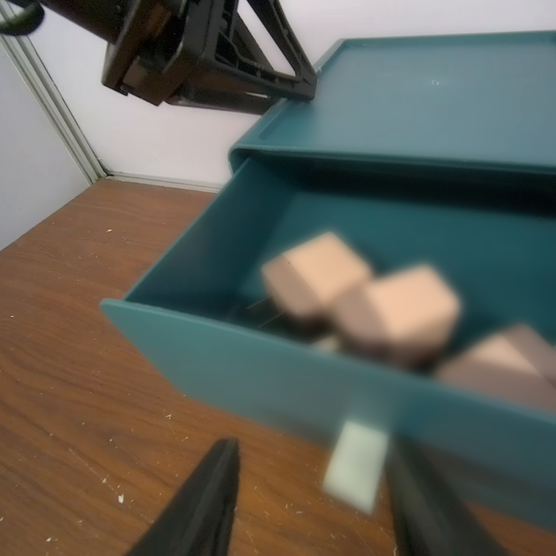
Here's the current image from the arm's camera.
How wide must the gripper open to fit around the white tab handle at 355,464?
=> 0.6 in
